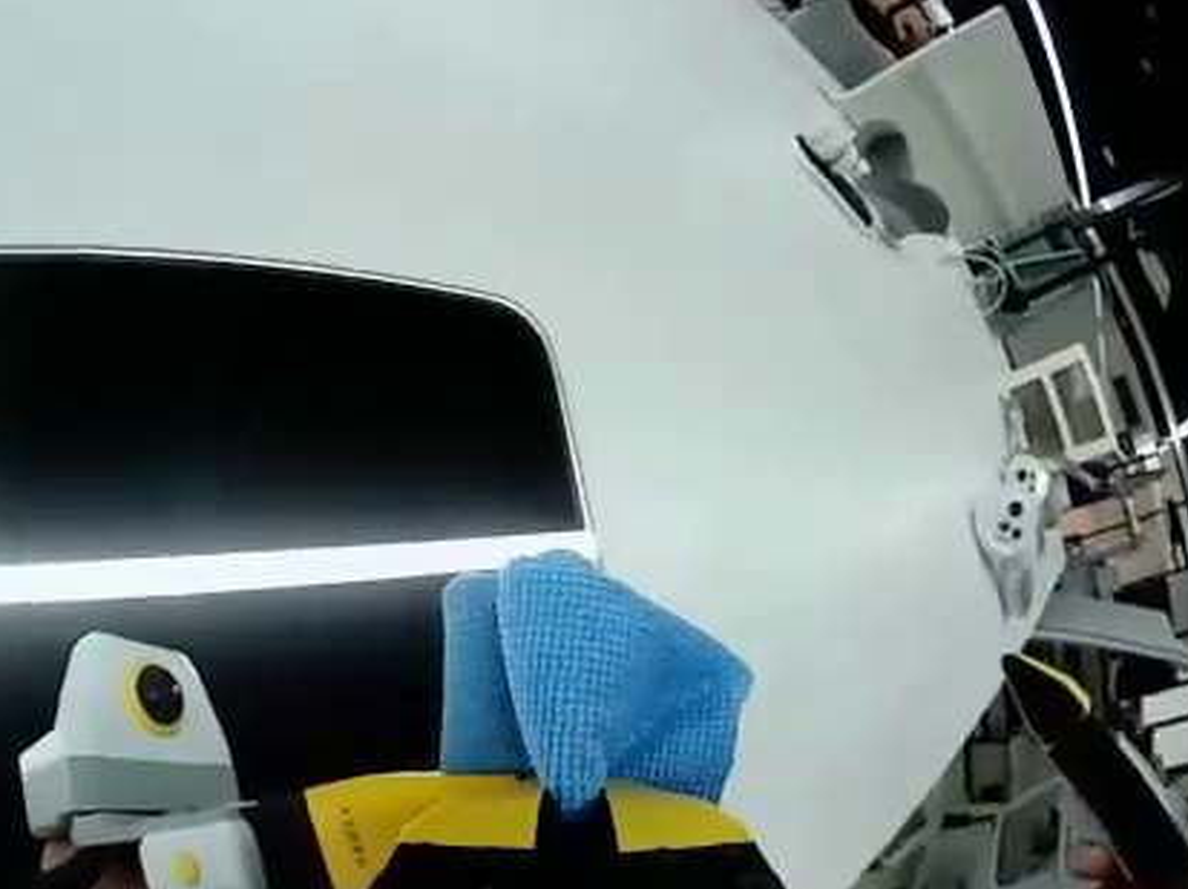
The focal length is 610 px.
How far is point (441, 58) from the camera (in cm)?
18.8
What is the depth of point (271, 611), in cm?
10.9
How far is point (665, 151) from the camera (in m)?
0.27
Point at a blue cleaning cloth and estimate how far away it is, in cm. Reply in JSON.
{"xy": [579, 683], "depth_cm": 11.7}
